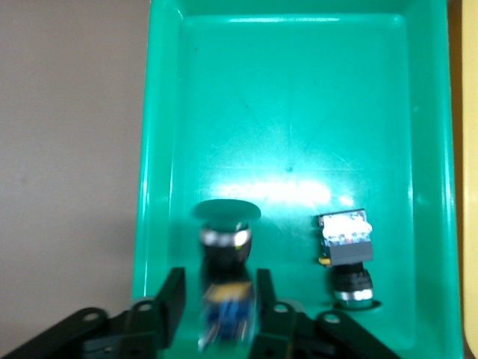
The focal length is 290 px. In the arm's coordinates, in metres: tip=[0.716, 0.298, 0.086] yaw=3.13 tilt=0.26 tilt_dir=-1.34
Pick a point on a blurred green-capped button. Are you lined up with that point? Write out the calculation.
Blurred green-capped button: at (226, 247)
Spot straight below the gripper: (221, 286)
Gap right in the picture ≈ 0.003 m
Gap up in the picture ≈ 0.022 m
Picture right, in the arm's axes = (cos(yaw), sin(yaw)) = (cos(3.13), sin(3.13)) = (-1.000, 0.012)
Picture up, in the arm's axes = (-sin(yaw), cos(yaw)) = (-0.012, -1.000)
Move = gap right × picture right + gap up × picture up = 0.003 × (-1.000, 0.012) + 0.022 × (-0.012, -1.000) = (-0.003, -0.022) m
Goal = tip + move = (0.716, 0.298) + (-0.003, -0.022) = (0.713, 0.276) m
Distance to move = √((-0.003)² + (-0.022)²) = 0.022 m
Lined up (within 0.02 m)? 0.022 ≥ 0.02, so no
